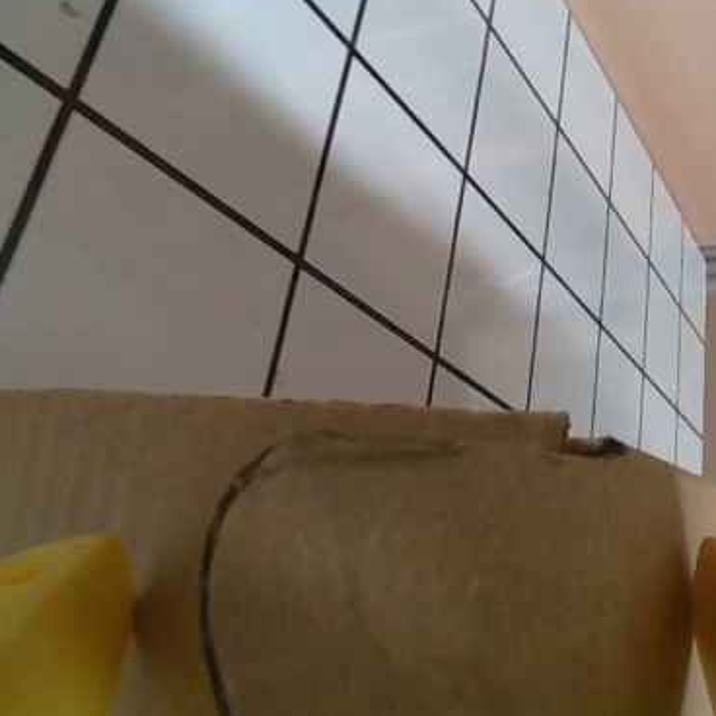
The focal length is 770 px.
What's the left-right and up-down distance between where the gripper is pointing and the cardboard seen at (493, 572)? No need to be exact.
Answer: 9 mm to the right, 10 mm up.
